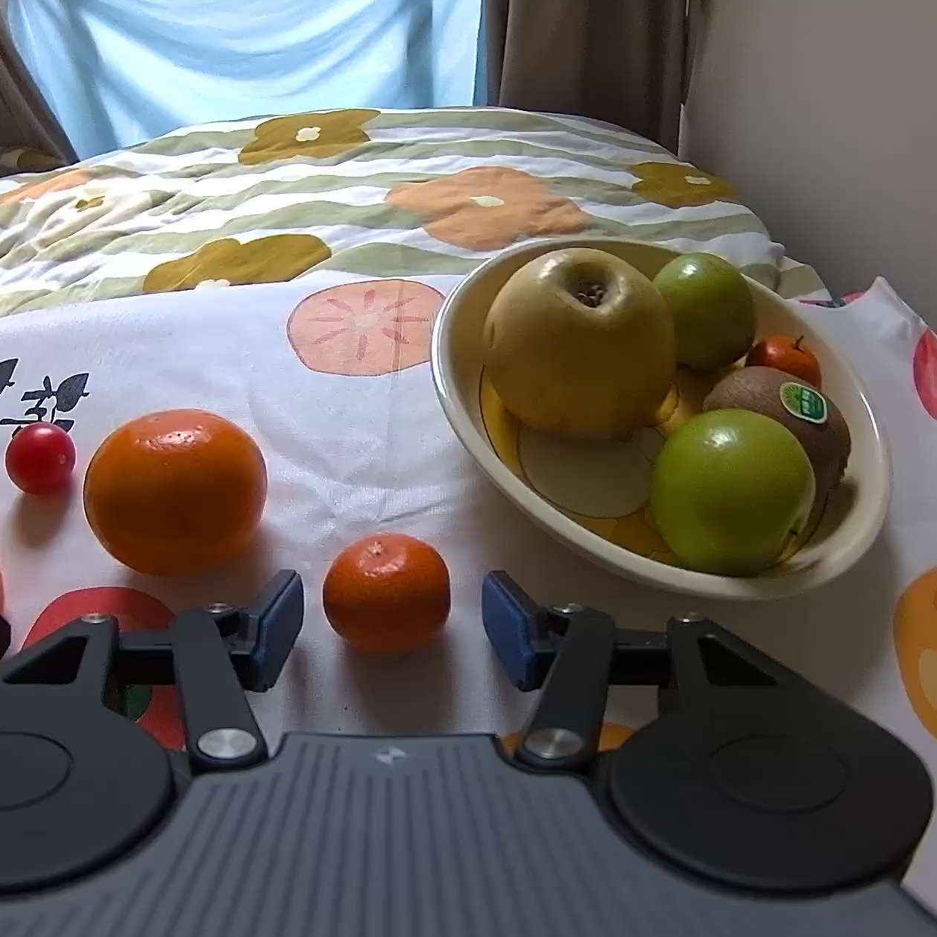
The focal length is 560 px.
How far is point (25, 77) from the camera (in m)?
1.03
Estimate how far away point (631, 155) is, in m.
0.90
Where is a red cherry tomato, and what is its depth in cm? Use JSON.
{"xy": [40, 457], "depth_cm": 19.5}
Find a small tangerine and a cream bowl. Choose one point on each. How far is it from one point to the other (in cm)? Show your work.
Small tangerine: pixel (387, 593), depth ≈ 13.4 cm
Cream bowl: pixel (838, 532), depth ≈ 14.8 cm
Difference across the image ≈ 16.0 cm
Depth difference = 14.8 - 13.4 = 1.4 cm
Total distance = √(difference across the image² + depth difference²) = √(16.0² + 1.4²) = 16.1 cm
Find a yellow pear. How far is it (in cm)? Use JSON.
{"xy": [579, 338], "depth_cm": 16.8}
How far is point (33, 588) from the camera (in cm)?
17.6
